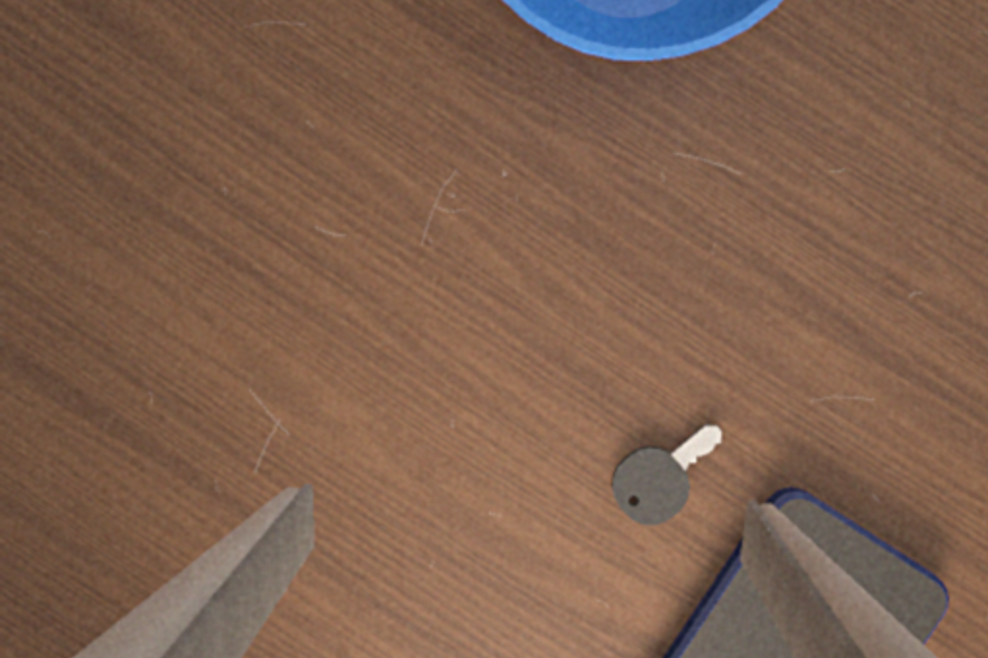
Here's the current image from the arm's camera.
How far sideways must you move the gripper to be aligned with the key? A rough figure will do. Right: 45 millimeters
How far sideways must you move the gripper to be aligned with the point at (492,597)? A rough figure will do. Left: 16 millimeters
How far sideways must you move the gripper to be aligned with the point at (716,347)? A rough figure will do. Right: 66 millimeters
Moving forward 50 millimeters along where it's aimed, does the hand stay short of the point at (716,347)? Yes
Report the distance the key lies ahead of the fingertips along the gripper's heading. A rough figure will do. About 93 millimeters
Tell me the along-axis distance from the gripper's tips to the point at (492,597). A rough figure will do. About 90 millimeters
